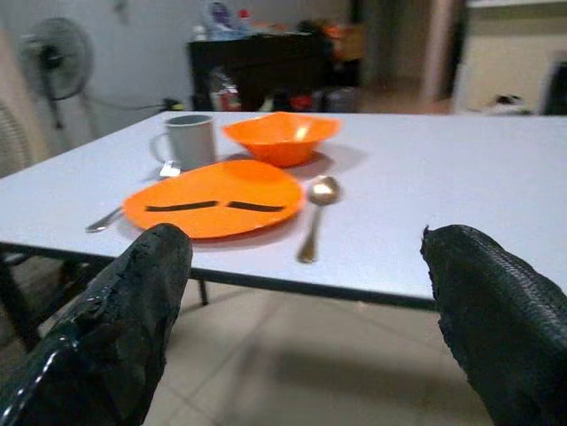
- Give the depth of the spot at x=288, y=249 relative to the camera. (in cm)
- 38.0 centimetres
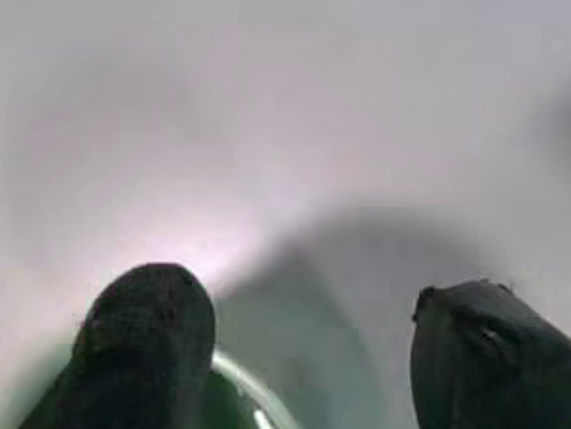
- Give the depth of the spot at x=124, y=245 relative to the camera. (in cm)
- 25.7 centimetres
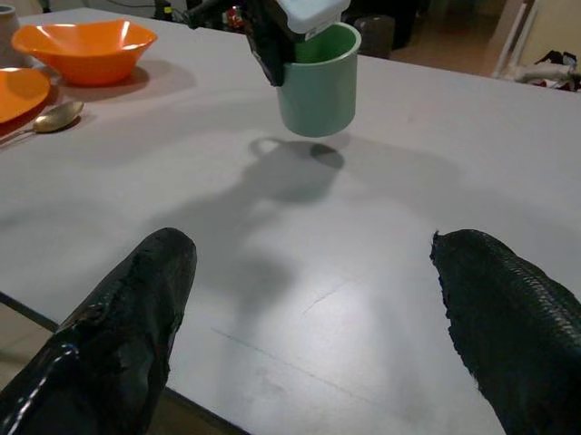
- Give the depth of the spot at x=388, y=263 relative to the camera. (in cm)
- 27.1 centimetres
